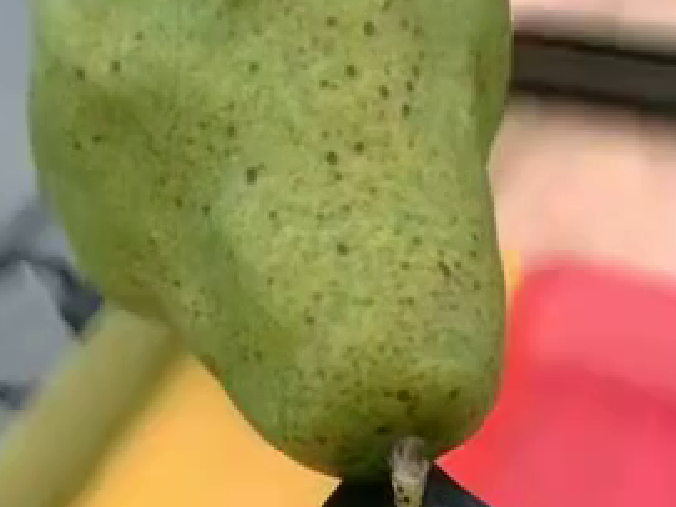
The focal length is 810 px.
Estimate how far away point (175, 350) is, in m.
0.463
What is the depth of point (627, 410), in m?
0.404
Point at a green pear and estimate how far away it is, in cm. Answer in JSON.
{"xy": [273, 23], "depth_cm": 10.0}
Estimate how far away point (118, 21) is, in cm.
10.3
